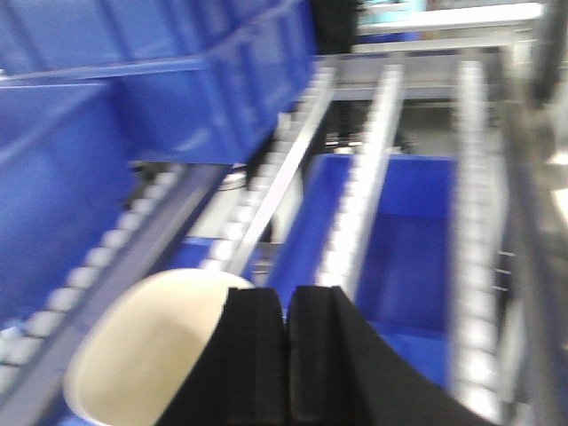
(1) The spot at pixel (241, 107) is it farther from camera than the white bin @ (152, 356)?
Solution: yes
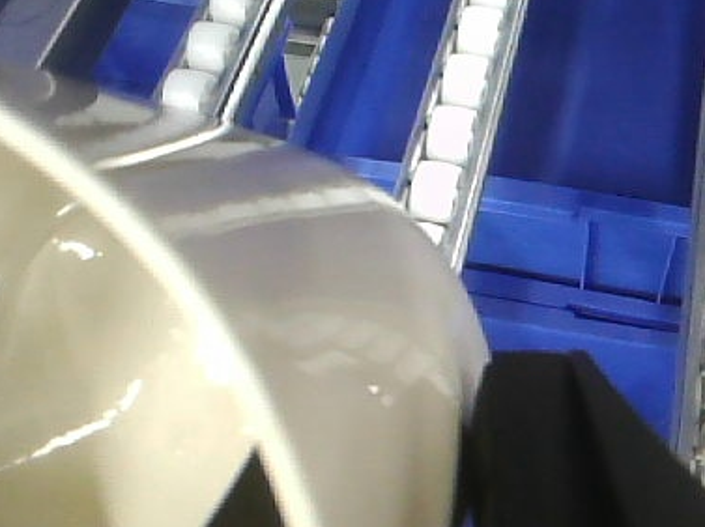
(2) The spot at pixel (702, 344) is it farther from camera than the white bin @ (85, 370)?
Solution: yes
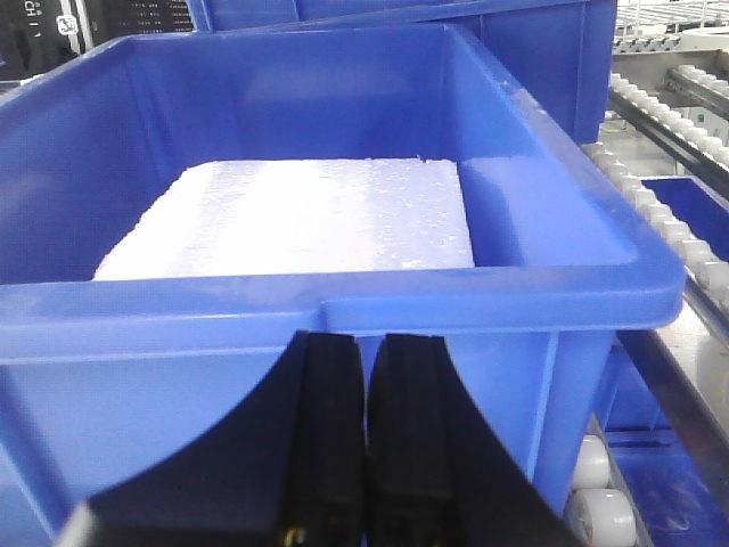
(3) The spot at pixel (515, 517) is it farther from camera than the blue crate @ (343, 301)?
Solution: no
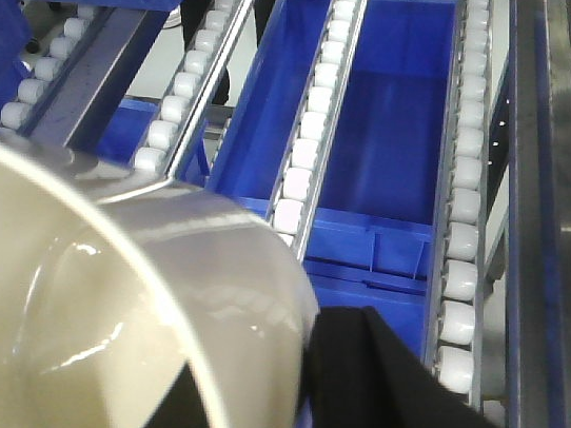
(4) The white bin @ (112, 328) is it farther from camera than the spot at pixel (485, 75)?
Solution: no
